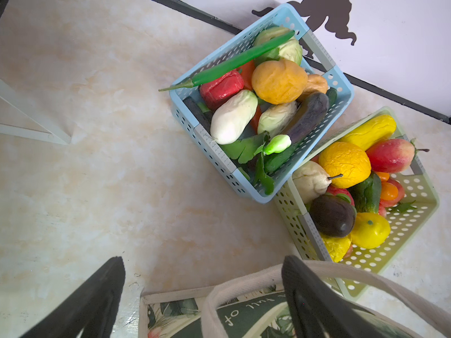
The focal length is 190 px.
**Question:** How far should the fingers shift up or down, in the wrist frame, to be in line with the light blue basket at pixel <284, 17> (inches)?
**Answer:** Up 6.1 inches

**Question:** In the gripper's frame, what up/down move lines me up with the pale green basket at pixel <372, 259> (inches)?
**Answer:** Down 7.9 inches

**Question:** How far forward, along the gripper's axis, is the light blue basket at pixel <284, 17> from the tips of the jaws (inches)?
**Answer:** 14.5 inches

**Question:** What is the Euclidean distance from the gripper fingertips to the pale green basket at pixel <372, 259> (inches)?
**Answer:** 15.4 inches

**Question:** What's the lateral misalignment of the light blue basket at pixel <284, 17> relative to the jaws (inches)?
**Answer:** Right 6.3 inches

